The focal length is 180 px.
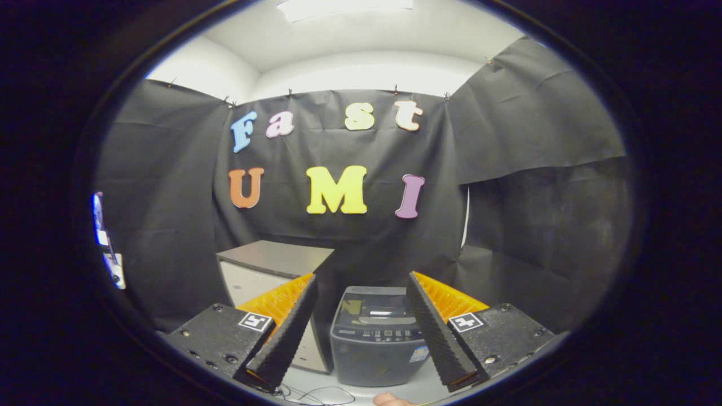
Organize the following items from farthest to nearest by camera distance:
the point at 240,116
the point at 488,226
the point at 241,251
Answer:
the point at 240,116
the point at 488,226
the point at 241,251

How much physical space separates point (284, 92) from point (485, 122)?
1414 millimetres

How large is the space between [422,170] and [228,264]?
1080mm

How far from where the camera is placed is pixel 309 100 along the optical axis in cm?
101.0

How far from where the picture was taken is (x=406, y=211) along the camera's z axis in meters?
1.031

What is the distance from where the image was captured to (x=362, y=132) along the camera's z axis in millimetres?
1016

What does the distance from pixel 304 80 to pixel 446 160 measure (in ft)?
4.193

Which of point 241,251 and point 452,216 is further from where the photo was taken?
point 452,216

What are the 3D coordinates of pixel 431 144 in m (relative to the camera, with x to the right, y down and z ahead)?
(0.397, -0.425, 0.994)

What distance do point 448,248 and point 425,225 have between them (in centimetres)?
22.2

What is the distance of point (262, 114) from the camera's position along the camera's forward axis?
1.020m

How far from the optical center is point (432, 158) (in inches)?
40.04

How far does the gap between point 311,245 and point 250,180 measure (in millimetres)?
650

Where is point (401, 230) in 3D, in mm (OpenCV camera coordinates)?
(209, 165, 1045)

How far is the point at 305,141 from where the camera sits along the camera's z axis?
1011 millimetres

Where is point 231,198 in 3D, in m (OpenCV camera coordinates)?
(-0.969, -0.058, 1.041)

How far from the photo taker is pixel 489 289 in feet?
2.113

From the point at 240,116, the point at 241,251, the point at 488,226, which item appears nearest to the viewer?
the point at 241,251

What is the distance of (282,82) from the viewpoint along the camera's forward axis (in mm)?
1052

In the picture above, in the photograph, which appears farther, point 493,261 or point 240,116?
point 240,116

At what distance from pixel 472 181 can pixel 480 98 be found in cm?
55.6

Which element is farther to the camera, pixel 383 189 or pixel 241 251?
pixel 383 189

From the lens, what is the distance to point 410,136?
1.009 meters
